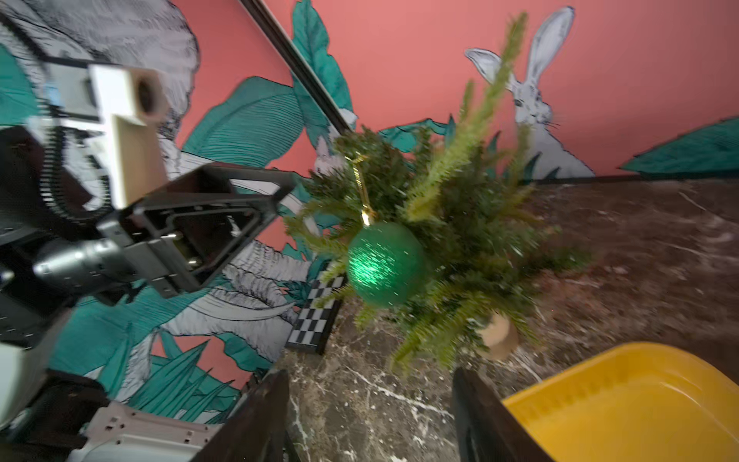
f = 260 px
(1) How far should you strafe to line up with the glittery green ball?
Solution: Right: 0.5 inches.
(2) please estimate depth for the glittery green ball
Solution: 6.7 inches.
